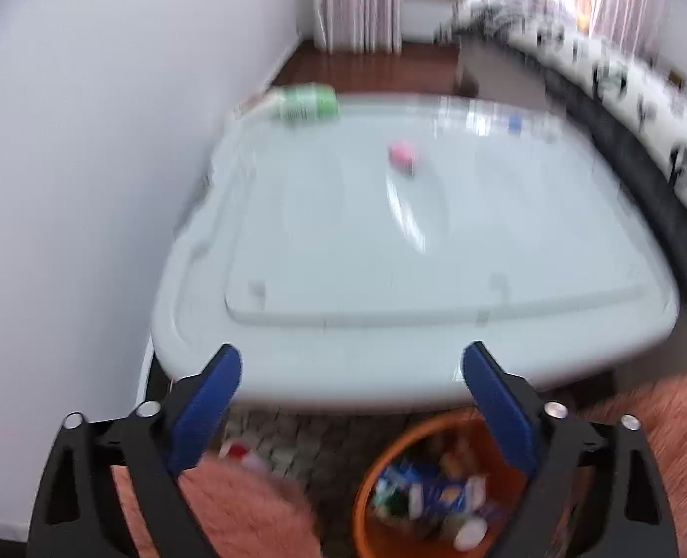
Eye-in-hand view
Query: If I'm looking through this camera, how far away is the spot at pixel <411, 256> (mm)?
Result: 292 millimeters
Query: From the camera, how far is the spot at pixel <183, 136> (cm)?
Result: 58.3 centimeters
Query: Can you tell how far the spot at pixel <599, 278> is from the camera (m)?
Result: 0.269 meters
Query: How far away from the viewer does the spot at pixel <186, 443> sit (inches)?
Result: 2.7 inches
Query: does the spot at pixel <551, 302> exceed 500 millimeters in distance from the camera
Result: no
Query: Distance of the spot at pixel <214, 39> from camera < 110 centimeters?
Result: yes
